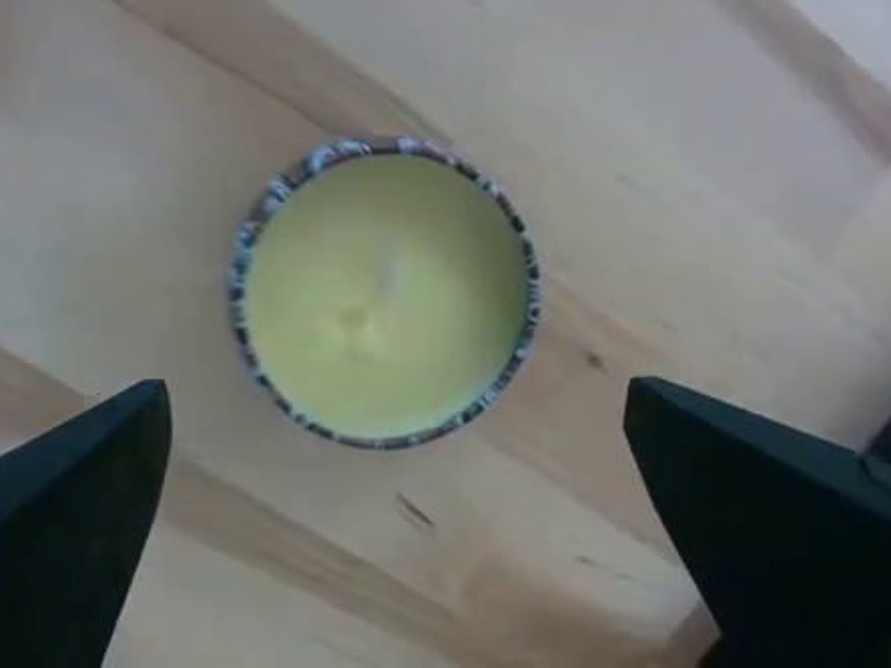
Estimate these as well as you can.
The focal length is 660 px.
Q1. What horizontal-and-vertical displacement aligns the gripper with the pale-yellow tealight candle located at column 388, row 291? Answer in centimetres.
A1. left by 0.3 cm and up by 1.2 cm

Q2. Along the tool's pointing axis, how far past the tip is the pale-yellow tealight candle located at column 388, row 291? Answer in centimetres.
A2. 2.9 cm

